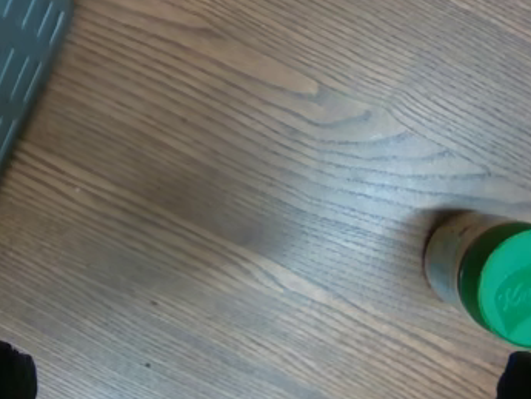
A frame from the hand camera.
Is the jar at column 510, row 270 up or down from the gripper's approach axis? Down
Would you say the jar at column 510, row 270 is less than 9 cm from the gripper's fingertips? No
